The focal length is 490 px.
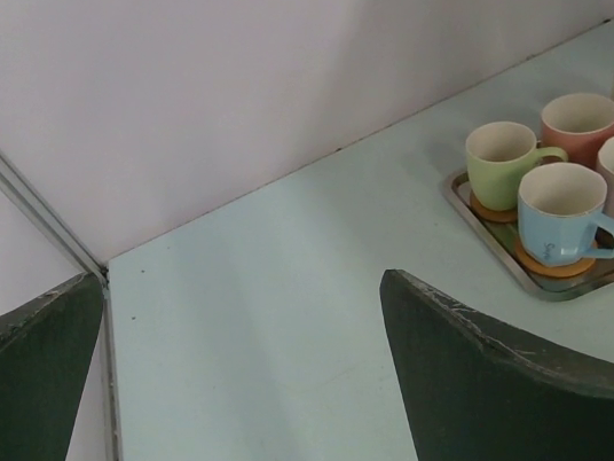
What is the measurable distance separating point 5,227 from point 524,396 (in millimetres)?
761

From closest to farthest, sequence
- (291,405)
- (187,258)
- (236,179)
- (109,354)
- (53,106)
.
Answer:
(291,405) → (53,106) → (109,354) → (187,258) → (236,179)

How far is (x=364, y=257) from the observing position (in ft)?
2.427

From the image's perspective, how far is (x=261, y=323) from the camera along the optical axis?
0.709 m

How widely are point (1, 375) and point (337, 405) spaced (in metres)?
0.561

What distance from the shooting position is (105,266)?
36.05 inches

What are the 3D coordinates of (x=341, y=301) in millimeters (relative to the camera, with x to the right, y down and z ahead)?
(46, 97, 700)

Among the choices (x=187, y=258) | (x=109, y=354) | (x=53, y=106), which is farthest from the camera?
(x=187, y=258)

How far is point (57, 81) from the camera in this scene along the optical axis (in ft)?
2.205

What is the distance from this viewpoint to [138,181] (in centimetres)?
81.9

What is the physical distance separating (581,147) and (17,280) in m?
0.760

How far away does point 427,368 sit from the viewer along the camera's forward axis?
0.380 feet

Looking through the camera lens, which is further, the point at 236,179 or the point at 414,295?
the point at 236,179

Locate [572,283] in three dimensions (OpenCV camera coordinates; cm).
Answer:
(31.1, 6.3, 62.7)

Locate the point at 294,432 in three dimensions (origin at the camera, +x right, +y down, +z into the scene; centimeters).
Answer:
(-1.6, 24.1, 59.6)

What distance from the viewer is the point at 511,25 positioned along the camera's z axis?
0.896m

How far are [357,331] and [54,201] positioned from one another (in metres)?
0.537

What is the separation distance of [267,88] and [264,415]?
0.498m

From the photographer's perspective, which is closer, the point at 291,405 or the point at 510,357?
the point at 510,357

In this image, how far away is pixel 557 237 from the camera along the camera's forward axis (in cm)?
58.4

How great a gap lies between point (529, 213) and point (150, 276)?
581 millimetres

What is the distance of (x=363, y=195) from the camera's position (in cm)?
82.3

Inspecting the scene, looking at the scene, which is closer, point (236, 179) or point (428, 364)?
point (428, 364)
